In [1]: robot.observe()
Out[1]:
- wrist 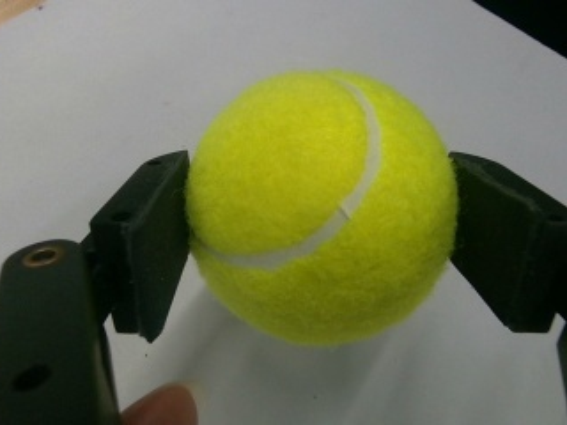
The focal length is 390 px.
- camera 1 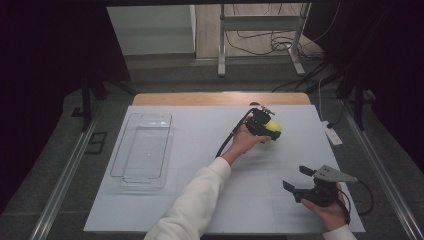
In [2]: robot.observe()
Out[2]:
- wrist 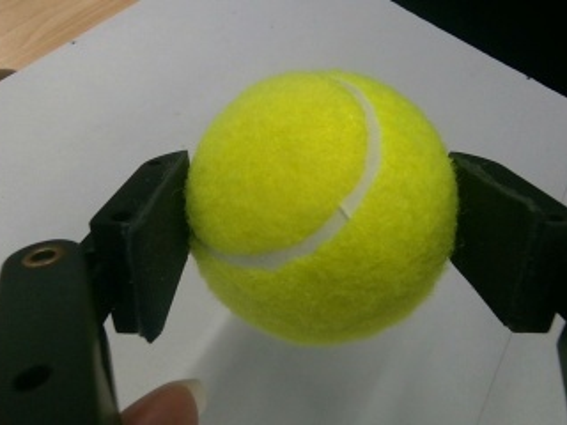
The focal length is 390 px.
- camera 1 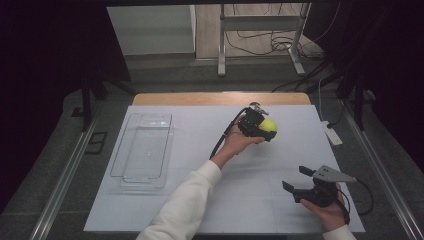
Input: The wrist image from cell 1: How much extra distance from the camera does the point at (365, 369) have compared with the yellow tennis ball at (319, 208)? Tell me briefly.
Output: I'd say 8.2 cm.
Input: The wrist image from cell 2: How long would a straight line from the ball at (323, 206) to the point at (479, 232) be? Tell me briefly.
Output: Estimated: 4.5 cm.
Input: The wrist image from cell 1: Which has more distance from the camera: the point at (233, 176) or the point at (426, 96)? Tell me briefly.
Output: I'd go with the point at (426, 96).
